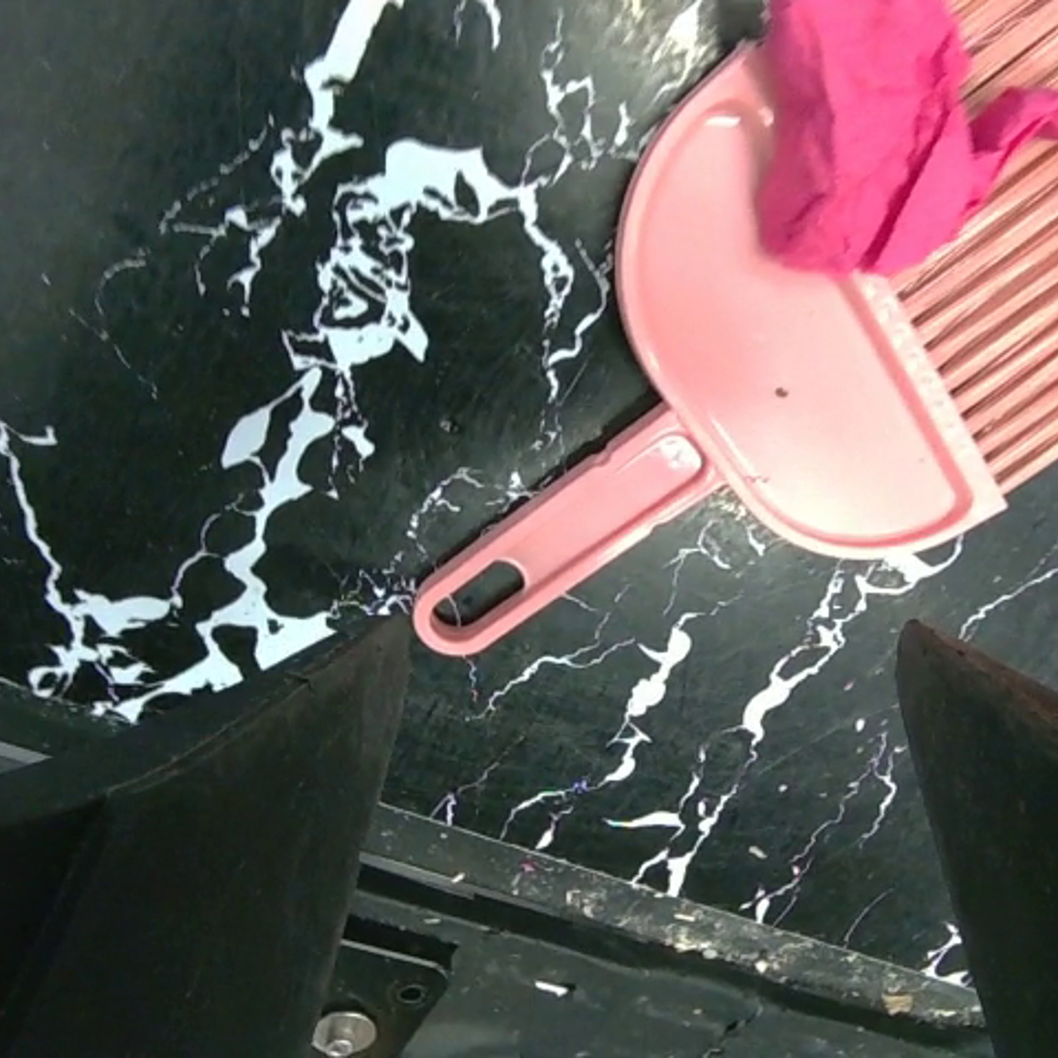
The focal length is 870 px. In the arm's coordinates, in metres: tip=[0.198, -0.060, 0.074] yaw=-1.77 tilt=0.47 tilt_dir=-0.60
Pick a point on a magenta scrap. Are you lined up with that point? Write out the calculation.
Magenta scrap: at (887, 133)
Spot straight below the gripper: (604, 508)
Offset right in the picture: about 0.047 m
Offset up in the picture: about 0.080 m
Picture right, in the arm's axes = (cos(yaw), sin(yaw)) = (cos(-1.77), sin(-1.77)) = (-0.198, -0.980)
Picture up, in the arm's axes = (-sin(yaw), cos(yaw)) = (0.980, -0.198)
Move = offset right * picture right + offset up * picture up = 0.047 * (-0.198, -0.980) + 0.080 * (0.980, -0.198) = (0.069, -0.062) m
New position = tip + move = (0.198, -0.060) + (0.069, -0.062) = (0.267, -0.122) m
Length of the move = sqrt(0.069^2 + (-0.062)^2) = 0.093 m
Lined up (within 0.02 m)? 0.093 >= 0.02, so no
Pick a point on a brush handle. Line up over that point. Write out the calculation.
Brush handle: at (549, 541)
Spot straight below the gripper: (604, 508)
Offset right in the picture: about -0.014 m
Offset up in the picture: about -0.008 m
Picture right, in the arm's axes = (cos(yaw), sin(yaw)) = (cos(-1.77), sin(-1.77)) = (-0.198, -0.980)
Picture up, in the arm's axes = (-sin(yaw), cos(yaw)) = (0.980, -0.198)
Move = offset right * picture right + offset up * picture up = -0.014 * (-0.198, -0.980) + (-0.008) * (0.980, -0.198) = (-0.005, 0.015) m
New position = tip + move = (0.198, -0.060) + (-0.005, 0.015) = (0.193, -0.045) m
Length of the move = sqrt((-0.005)^2 + 0.015^2) = 0.016 m
Lined up before the move (within 0.02 m)? 0.016 < 0.02, so yes
